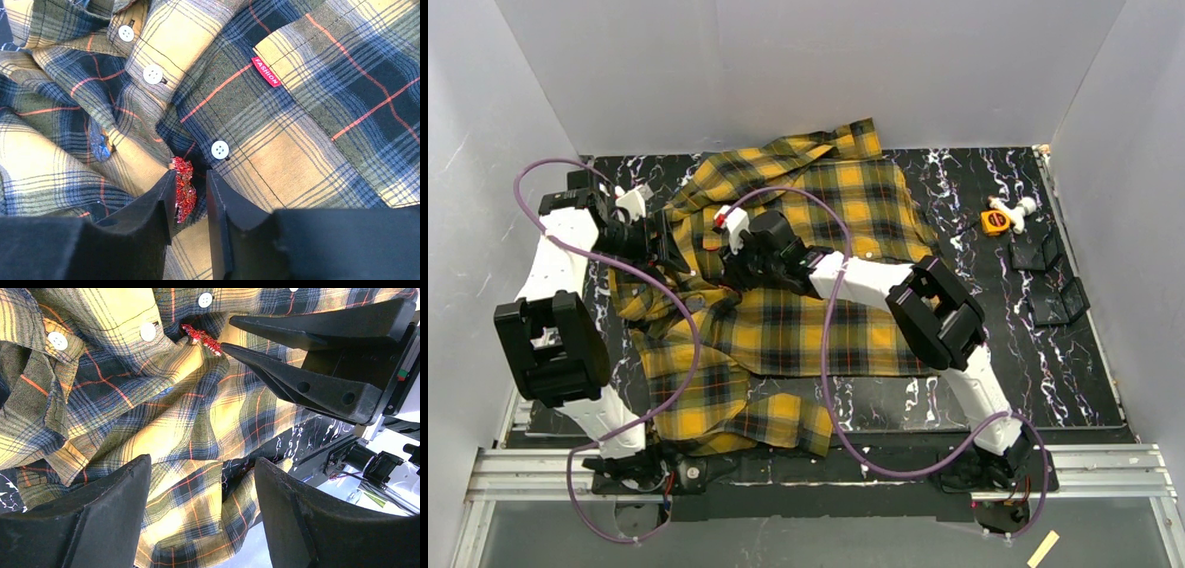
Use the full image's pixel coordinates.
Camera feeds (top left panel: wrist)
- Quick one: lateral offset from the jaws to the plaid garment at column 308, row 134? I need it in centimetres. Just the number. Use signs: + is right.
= 7.7
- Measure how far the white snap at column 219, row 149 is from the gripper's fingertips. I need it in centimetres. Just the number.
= 3.3
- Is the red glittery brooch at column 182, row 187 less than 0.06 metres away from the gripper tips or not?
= Yep.
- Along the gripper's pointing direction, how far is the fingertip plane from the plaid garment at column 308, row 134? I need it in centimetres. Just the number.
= 1.8
